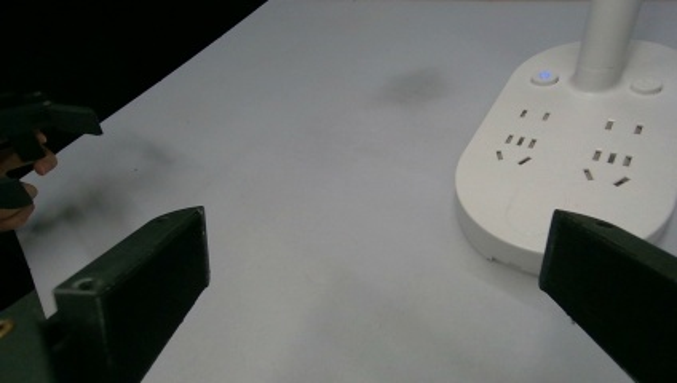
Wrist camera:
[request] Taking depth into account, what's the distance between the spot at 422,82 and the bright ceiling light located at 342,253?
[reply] can't see any bright ceiling light
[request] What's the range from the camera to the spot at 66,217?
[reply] 37 cm
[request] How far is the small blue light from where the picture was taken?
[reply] 22 cm
